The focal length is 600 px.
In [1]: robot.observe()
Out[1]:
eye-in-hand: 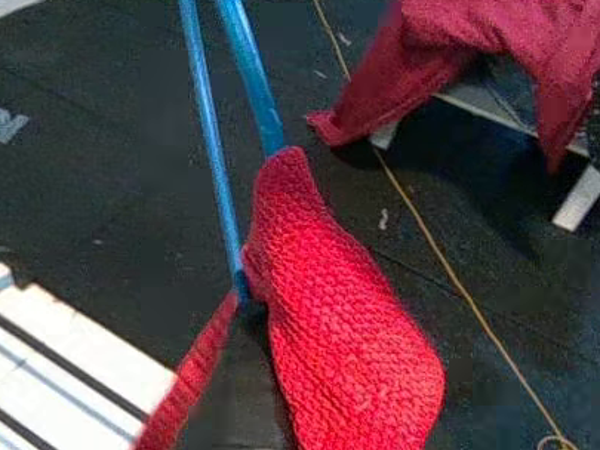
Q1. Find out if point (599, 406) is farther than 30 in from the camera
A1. Yes.

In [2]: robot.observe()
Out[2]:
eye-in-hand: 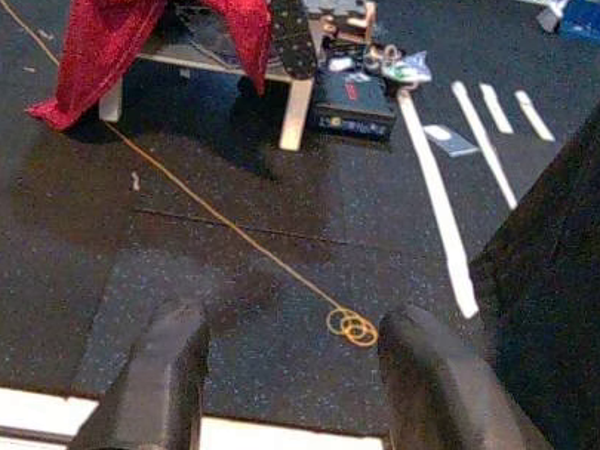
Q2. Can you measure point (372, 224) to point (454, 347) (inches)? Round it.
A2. The vector from point (372, 224) to point (454, 347) has a length of 48 in.

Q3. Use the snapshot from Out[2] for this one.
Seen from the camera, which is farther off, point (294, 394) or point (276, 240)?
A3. Between point (294, 394) and point (276, 240), the object deeper in the scene is point (276, 240).

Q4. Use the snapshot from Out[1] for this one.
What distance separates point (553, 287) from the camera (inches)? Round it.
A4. The range from the camera to point (553, 287) is 47 in.

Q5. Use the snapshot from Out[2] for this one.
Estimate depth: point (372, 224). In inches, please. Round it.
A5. The distance between the lens and point (372, 224) is 51 in.

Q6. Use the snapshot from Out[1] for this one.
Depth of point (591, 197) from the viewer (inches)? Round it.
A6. Point (591, 197) appears at a camera distance of 50 in.

